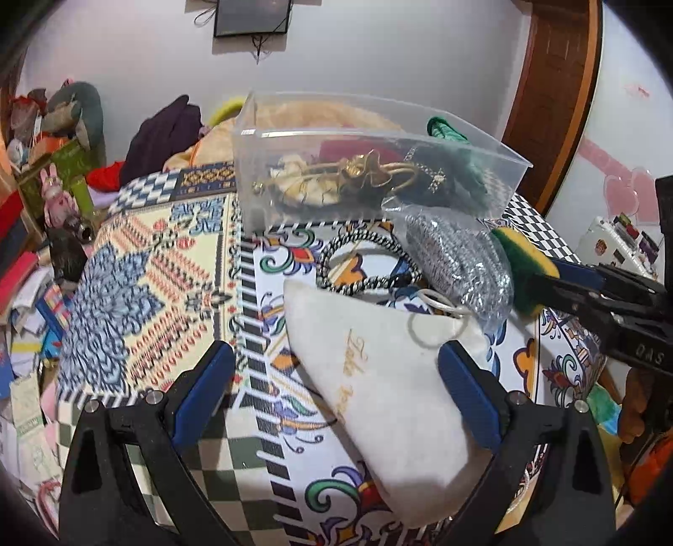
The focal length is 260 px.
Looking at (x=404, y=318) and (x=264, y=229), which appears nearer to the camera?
(x=404, y=318)

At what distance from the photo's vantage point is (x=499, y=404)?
61 mm

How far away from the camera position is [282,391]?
0.106m

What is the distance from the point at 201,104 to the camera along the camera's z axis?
43.55 inches

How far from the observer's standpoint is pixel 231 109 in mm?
1200

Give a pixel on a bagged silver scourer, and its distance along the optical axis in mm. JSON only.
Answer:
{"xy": [459, 261], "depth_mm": 133}

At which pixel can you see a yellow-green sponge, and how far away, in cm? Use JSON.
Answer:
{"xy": [526, 269], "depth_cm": 13.4}

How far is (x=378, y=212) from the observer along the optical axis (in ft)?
0.636

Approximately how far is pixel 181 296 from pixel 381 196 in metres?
0.151

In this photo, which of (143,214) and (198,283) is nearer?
(198,283)

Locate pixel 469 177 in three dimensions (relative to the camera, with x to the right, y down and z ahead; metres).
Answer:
(0.108, -0.076, 0.182)

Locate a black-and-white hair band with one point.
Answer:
[362,265]

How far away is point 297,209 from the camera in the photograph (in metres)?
0.173

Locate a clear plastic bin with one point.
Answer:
(374, 181)

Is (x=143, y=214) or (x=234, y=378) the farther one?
(x=143, y=214)

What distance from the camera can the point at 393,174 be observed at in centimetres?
16.8

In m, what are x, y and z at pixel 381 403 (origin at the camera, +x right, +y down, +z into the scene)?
(0.017, 0.050, 0.087)

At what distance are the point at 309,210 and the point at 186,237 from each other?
0.094 meters

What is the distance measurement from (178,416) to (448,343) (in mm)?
104

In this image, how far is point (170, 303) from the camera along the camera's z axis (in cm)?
13.0

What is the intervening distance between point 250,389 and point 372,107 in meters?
0.307

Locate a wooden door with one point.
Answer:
(547, 97)

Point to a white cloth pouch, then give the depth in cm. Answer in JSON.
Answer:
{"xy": [379, 378], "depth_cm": 9.6}
